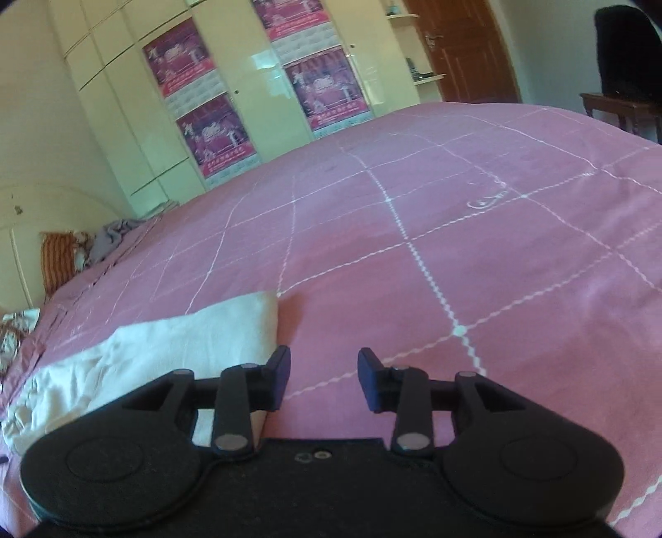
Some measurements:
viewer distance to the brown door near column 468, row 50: 1.8 metres.
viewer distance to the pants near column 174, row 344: 0.3 metres.
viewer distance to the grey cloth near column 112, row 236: 1.2 metres.
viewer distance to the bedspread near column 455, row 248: 0.3 metres.
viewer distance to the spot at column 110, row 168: 1.7 metres.
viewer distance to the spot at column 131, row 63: 1.3 metres.
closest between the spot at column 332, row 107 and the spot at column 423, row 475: The spot at column 423, row 475.
